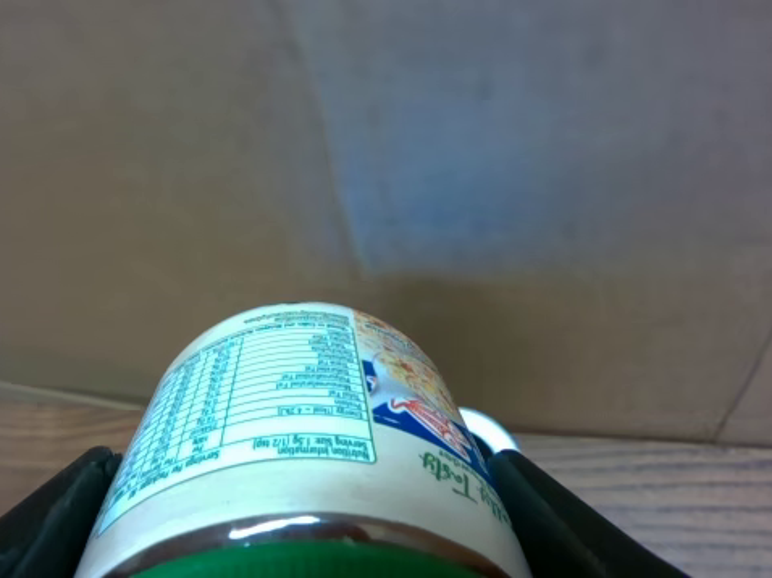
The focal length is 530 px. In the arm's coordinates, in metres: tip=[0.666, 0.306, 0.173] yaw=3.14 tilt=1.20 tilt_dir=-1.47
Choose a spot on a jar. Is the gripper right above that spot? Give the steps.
Jar: at (307, 402)
Going straight down, the gripper lands at: (315, 477)
Gap right in the picture ≈ 0.005 m
Gap up in the picture ≈ 0.001 m
Picture right, in the arm's axes = (cos(yaw), sin(yaw)) = (cos(3.14), sin(3.14)) = (-1.000, 0.002)
Picture up, in the arm's axes = (-sin(yaw), cos(yaw)) = (-0.002, -1.000)
Move = gap right * picture right + gap up * picture up = 0.005 * (-1.000, 0.002) + 0.001 * (-0.002, -1.000) = (-0.005, -0.001) m
Goal = tip + move = (0.666, 0.306) + (-0.005, -0.001) = (0.661, 0.305) m
Distance to move = sqrt((-0.005)^2 + (-0.001)^2) = 0.005 m
Lined up (within 0.02 m)? 0.005 < 0.02, so yes
